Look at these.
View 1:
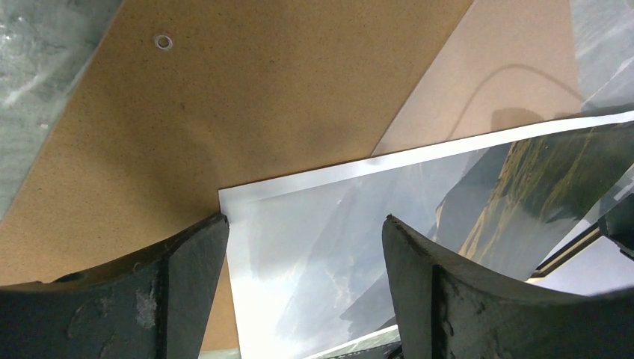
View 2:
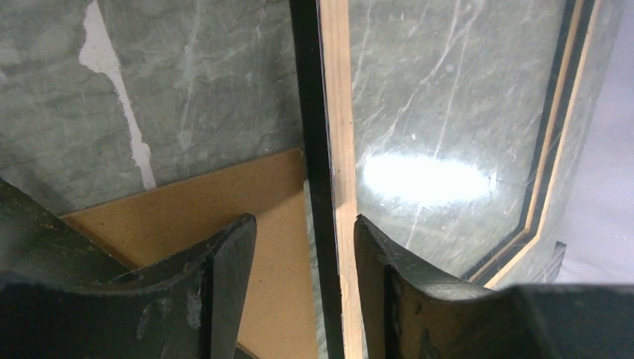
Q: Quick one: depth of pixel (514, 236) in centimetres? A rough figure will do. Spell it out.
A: forty centimetres
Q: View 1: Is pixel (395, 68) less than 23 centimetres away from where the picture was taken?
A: yes
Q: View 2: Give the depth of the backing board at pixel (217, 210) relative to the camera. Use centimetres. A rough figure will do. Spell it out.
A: fourteen centimetres
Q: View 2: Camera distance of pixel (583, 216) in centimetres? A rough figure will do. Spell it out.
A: fifty-nine centimetres
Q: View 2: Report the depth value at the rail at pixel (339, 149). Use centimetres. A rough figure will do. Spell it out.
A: fifteen centimetres
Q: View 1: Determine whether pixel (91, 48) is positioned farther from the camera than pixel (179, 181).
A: no
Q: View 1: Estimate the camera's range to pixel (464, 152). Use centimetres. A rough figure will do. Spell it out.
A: twenty centimetres
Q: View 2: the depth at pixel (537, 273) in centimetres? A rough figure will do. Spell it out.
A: fifty-six centimetres
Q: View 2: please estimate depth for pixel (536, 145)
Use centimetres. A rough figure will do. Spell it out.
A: thirty-seven centimetres
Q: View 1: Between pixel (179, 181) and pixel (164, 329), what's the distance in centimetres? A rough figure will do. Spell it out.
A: six centimetres
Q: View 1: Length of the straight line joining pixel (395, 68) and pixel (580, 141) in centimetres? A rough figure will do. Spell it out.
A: twenty-three centimetres
